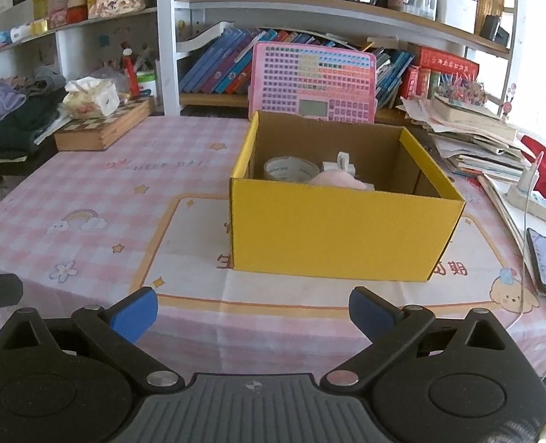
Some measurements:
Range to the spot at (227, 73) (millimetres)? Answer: 765 millimetres
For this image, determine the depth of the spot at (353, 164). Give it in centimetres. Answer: 47.7 centimetres
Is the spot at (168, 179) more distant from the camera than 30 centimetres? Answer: yes
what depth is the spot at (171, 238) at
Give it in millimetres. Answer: 376 millimetres
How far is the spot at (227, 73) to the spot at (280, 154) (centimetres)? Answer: 44.0 centimetres
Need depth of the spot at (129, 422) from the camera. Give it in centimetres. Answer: 4.1 centimetres
